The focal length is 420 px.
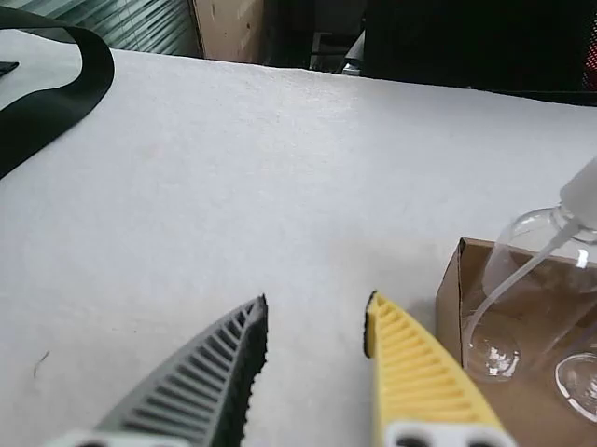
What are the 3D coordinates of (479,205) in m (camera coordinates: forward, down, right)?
(0.335, -0.015, 0.144)

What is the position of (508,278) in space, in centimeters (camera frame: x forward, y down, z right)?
(18.1, 2.3, 9.0)

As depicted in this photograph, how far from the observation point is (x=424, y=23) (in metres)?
0.558

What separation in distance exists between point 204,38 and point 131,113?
0.668 metres

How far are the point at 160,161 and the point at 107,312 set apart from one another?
0.150 metres

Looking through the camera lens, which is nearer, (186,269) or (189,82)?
(186,269)

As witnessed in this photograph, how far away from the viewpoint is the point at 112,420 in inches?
3.18

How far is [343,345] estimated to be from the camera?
0.250 metres

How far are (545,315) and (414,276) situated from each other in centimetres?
10.4

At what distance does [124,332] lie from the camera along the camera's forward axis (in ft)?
0.828

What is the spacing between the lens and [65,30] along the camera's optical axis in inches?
16.07

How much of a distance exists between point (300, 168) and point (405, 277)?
0.135m

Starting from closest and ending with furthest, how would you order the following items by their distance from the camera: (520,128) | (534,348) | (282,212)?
(534,348), (282,212), (520,128)

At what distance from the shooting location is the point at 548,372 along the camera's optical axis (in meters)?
0.236

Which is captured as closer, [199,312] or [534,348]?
[534,348]

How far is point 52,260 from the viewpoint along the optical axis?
0.288 metres

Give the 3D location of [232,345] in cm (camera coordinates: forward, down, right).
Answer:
(10.6, 3.1, -1.7)

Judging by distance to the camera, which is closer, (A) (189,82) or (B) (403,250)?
(B) (403,250)

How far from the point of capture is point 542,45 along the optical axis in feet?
1.720

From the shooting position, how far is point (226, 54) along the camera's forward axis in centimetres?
112.1

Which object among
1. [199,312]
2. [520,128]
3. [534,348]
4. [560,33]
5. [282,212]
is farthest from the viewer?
[560,33]

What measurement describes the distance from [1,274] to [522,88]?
1.991ft

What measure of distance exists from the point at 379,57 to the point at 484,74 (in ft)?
0.486
